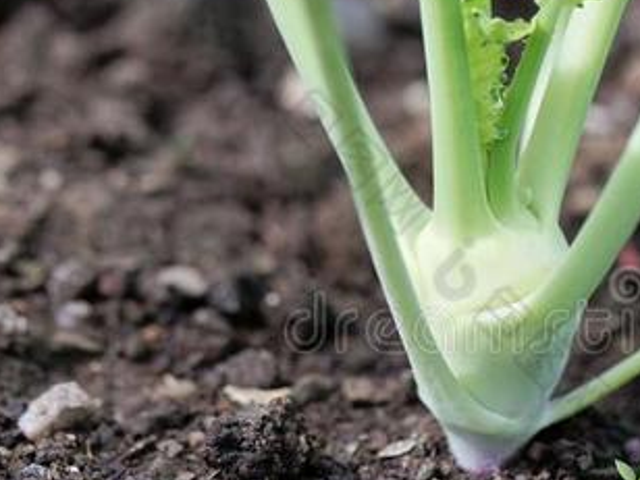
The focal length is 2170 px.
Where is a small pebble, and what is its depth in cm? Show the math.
Position in the image: (59, 412)
Edge pixels: (19, 427), (94, 397)
Size in pixels = sqrt((94 - 19)**2 + (427 - 397)**2) = 81 px
Actual size ~ 2.0 cm
Distance from the camera = focal length * actual size / size in pixels = 2170 * 2.0 / 81 = 53.6 cm
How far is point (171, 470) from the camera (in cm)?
53.5
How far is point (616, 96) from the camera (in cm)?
74.8
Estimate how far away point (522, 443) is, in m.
0.543
